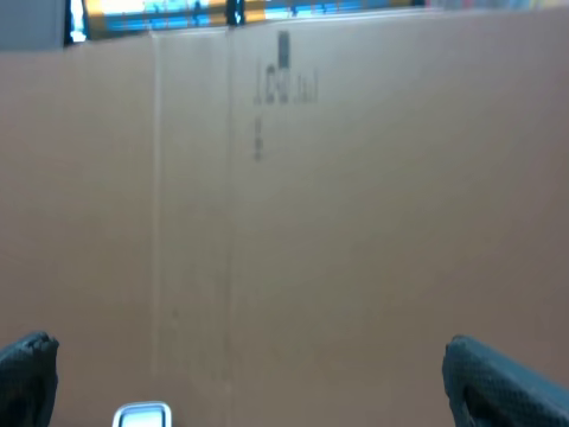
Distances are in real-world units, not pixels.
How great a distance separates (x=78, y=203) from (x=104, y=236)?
8.7 centimetres

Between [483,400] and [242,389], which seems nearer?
[483,400]

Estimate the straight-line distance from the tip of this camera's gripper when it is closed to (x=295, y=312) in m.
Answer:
0.585

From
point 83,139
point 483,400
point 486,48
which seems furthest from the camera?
point 83,139

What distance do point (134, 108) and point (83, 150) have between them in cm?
13.1

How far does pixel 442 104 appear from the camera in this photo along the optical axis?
2.113 feet

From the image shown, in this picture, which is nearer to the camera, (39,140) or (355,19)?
(355,19)

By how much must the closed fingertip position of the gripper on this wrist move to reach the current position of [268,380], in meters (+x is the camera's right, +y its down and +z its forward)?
(-0.022, 0.254, 0.571)

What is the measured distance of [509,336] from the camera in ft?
2.045

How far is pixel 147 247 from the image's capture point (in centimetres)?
69.9

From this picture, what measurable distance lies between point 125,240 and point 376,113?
1.662 ft

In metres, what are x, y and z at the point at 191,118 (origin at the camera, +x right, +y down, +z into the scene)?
(-0.172, -0.175, 0.696)

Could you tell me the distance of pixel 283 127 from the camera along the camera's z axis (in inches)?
26.56

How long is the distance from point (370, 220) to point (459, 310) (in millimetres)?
200

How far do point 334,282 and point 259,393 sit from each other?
234 mm

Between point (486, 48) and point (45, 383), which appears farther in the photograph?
point (486, 48)

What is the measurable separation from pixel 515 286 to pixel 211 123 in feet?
1.872

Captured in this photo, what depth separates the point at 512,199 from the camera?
0.628 m

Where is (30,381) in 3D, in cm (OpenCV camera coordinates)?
(-5.5, 3.7, 8.0)

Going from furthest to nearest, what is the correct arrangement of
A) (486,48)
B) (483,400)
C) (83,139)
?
(83,139) → (486,48) → (483,400)

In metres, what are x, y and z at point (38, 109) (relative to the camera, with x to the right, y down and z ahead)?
(-0.497, -0.210, 0.740)

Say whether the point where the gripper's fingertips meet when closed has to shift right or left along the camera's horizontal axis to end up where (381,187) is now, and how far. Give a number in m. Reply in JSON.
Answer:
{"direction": "right", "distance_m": 0.166}

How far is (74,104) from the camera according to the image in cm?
72.8

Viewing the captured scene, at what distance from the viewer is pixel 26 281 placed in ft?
2.406

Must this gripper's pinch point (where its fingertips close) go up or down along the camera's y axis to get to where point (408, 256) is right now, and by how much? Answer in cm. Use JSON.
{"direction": "down", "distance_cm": 3.7}

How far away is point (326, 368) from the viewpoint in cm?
65.5

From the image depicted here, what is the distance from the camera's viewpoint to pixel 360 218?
25.77 inches
